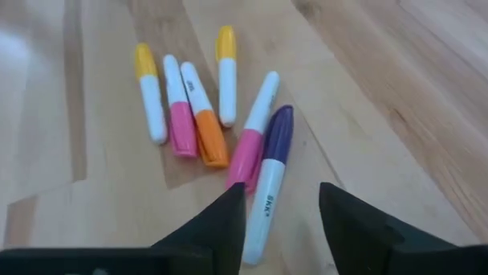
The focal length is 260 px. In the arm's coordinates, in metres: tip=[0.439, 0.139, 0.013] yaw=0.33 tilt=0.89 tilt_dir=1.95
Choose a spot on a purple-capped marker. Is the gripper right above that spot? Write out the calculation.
Purple-capped marker: pixel (269, 181)
Spot straight below the gripper: (281, 209)
Offset right in the image ≈ -0.007 m
Offset up in the image ≈ 0.012 m
Image right, in the arm's axes = (cos(yaw), sin(yaw)) = (cos(0.33), sin(0.33)) = (0.946, 0.324)
Image up, in the arm's axes = (-sin(yaw), cos(yaw)) = (-0.324, 0.946)
Move = offset right × image right + offset up × image up = -0.007 × (0.946, 0.324) + 0.012 × (-0.324, 0.946) = (-0.011, 0.009) m
New position = tip + move = (0.439, 0.139) + (-0.011, 0.009) = (0.428, 0.148) m
Distance to move = √((-0.011)² + 0.009²) = 0.014 m
Lined up (within 0.02 m)? 0.014 < 0.02, so yes
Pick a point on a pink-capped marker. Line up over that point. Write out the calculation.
Pink-capped marker: pixel (252, 145)
Spot straight below the gripper: (281, 209)
Offset right in the image ≈ -0.015 m
Offset up in the image ≈ 0.033 m
Image right, in the arm's axes = (cos(yaw), sin(yaw)) = (cos(0.33), sin(0.33)) = (0.946, 0.324)
Image up, in the arm's axes = (-sin(yaw), cos(yaw)) = (-0.324, 0.946)
Move = offset right × image right + offset up × image up = -0.015 × (0.946, 0.324) + 0.033 × (-0.324, 0.946) = (-0.025, 0.026) m
New position = tip + move = (0.439, 0.139) + (-0.025, 0.026) = (0.414, 0.165) m
Distance to move = √((-0.025)² + 0.026²) = 0.036 m
Lined up already (within 0.02 m)? 0.036 ≥ 0.02, so no
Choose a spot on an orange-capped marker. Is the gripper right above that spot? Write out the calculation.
Orange-capped marker: pixel (204, 127)
Spot straight below the gripper: (281, 209)
Offset right in the image ≈ -0.043 m
Offset up in the image ≈ 0.045 m
Image right, in the arm's axes = (cos(yaw), sin(yaw)) = (cos(0.33), sin(0.33)) = (0.946, 0.324)
Image up, in the arm's axes = (-sin(yaw), cos(yaw)) = (-0.324, 0.946)
Move = offset right × image right + offset up × image up = -0.043 × (0.946, 0.324) + 0.045 × (-0.324, 0.946) = (-0.055, 0.029) m
New position = tip + move = (0.439, 0.139) + (-0.055, 0.029) = (0.384, 0.168) m
Distance to move = √((-0.055)² + 0.029²) = 0.062 m
Lined up (within 0.02 m)? 0.062 ≥ 0.02, so no
